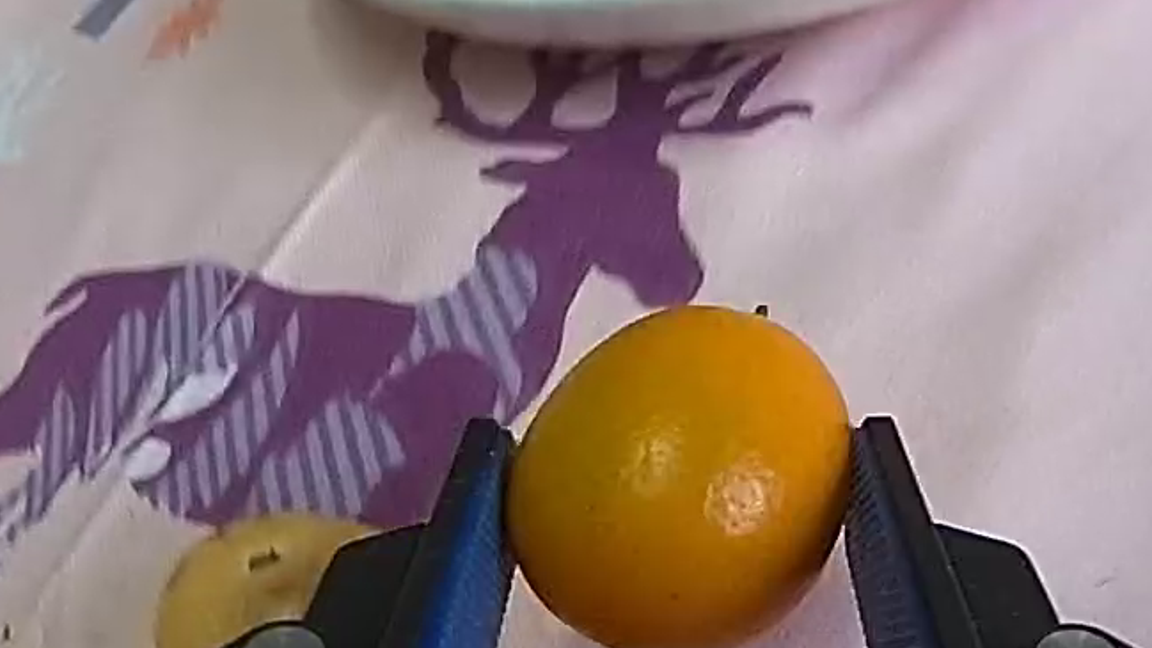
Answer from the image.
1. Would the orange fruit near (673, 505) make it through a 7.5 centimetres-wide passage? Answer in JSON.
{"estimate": true}
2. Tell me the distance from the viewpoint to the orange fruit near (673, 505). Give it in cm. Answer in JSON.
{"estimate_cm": 10.6}
